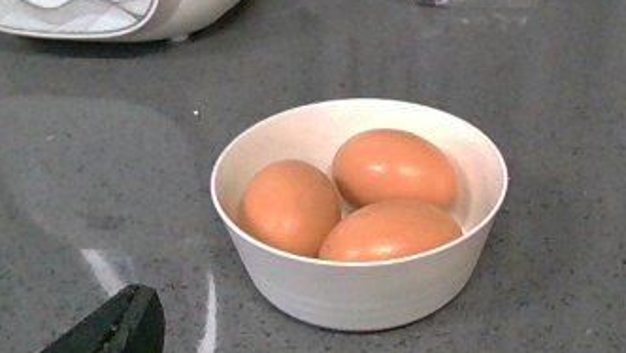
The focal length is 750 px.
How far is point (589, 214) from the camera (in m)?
0.36
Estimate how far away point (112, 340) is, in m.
0.08
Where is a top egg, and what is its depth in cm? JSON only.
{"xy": [383, 165], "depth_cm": 32.1}
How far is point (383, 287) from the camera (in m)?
0.27
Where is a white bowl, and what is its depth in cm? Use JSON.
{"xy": [383, 293], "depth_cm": 26.9}
